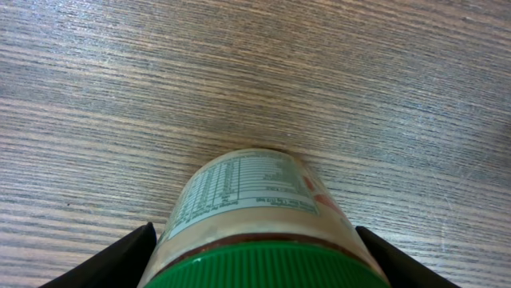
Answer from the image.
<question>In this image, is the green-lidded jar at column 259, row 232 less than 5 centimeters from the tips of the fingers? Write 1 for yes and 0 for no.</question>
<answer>1</answer>
